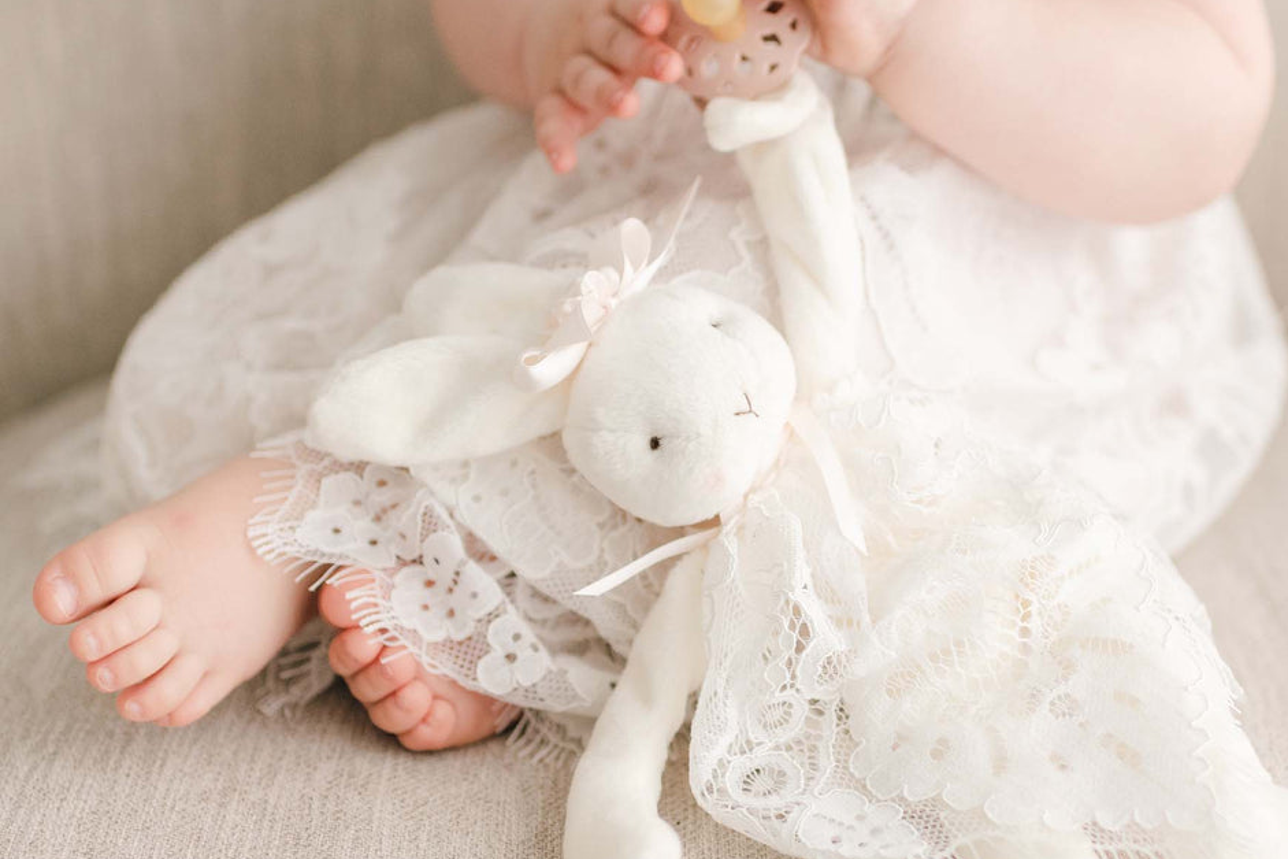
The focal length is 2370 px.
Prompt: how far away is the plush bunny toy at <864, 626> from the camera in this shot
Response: 68.0 centimeters or so.

